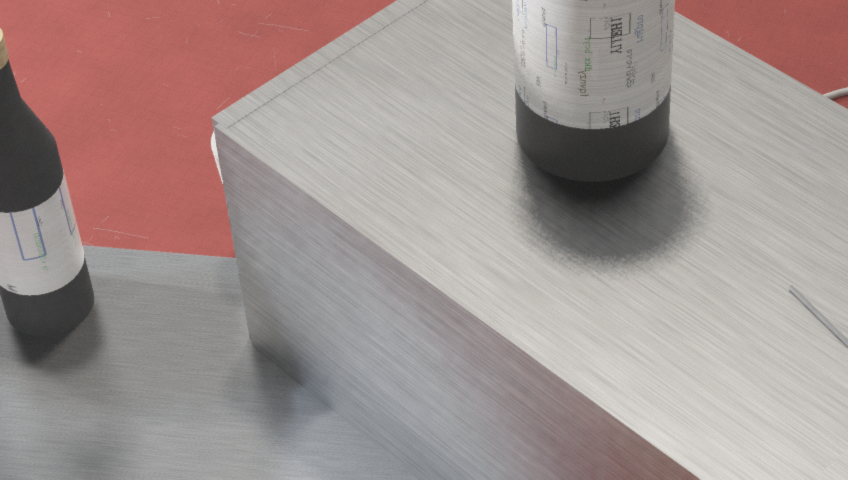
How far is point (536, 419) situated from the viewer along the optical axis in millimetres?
1071

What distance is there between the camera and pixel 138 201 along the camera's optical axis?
142.1 centimetres

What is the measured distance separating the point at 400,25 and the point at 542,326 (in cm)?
26.6

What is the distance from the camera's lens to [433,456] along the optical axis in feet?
3.92

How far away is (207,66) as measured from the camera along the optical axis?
152.2cm

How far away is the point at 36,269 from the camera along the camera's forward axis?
1288mm

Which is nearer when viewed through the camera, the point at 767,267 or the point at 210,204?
the point at 767,267

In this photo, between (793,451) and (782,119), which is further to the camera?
(782,119)

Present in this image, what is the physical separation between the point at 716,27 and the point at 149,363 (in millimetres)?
514

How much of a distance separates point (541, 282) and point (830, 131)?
202 millimetres

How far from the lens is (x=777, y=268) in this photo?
1.07 meters

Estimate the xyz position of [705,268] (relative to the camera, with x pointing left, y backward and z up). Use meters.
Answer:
(-0.151, -1.076, -0.015)

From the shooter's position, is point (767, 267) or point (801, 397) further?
point (767, 267)

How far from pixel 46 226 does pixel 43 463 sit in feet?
0.49

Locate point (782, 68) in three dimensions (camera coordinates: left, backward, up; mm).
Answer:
(-265, -1484, 127)

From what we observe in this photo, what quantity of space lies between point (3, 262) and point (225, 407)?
6.71 inches

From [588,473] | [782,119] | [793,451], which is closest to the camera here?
[793,451]

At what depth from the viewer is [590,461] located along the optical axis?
3.449ft

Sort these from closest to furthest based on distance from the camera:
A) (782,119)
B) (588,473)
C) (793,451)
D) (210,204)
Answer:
(793,451) < (588,473) < (782,119) < (210,204)

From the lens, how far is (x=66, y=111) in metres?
1.49

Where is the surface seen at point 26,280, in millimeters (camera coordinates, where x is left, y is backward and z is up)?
(256, -1294, -26)

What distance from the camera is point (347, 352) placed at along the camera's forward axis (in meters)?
1.21

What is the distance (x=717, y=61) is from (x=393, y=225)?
0.758ft
